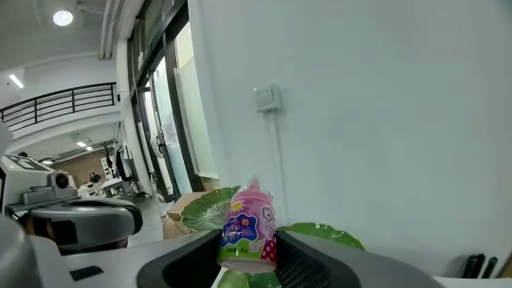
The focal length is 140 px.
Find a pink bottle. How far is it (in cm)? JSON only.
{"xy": [247, 246], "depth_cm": 7.8}
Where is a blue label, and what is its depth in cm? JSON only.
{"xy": [239, 228], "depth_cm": 8.6}
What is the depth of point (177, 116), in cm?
149.5
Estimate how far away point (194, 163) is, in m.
1.631
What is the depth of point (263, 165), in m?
0.591
